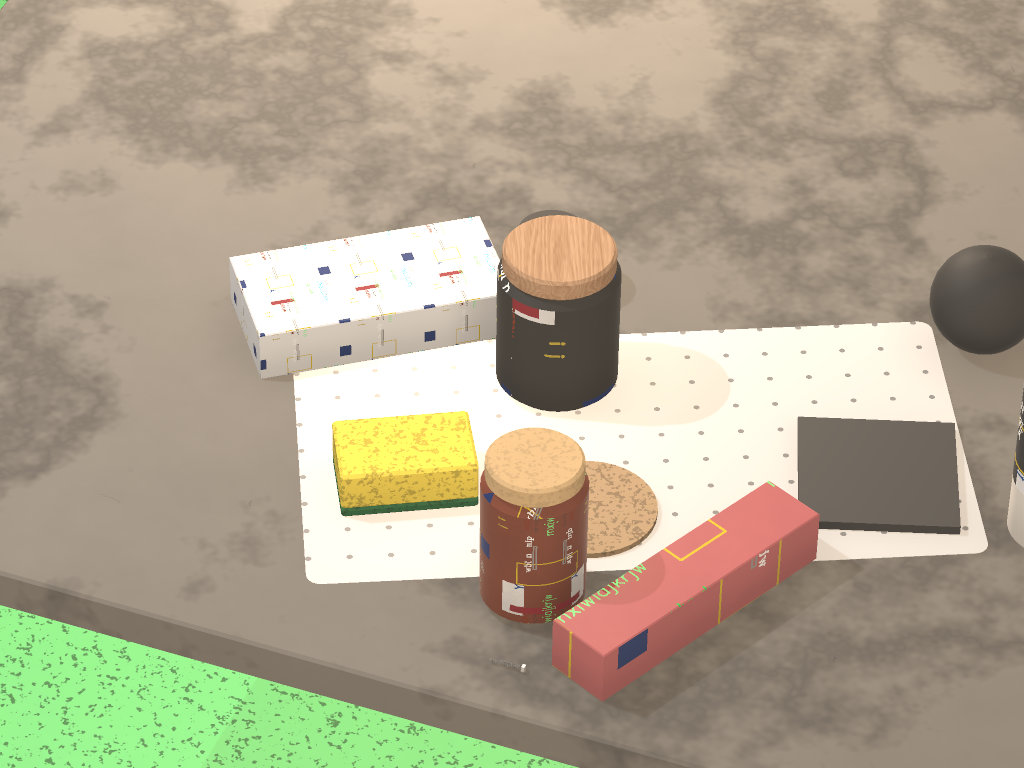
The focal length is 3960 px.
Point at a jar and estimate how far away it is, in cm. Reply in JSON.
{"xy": [558, 313], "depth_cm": 250.5}
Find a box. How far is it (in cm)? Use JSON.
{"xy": [366, 296], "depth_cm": 259.6}
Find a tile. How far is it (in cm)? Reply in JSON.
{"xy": [879, 474], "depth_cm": 251.1}
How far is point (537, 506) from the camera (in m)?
2.344
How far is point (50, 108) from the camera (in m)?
2.817
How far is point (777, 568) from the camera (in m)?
2.429
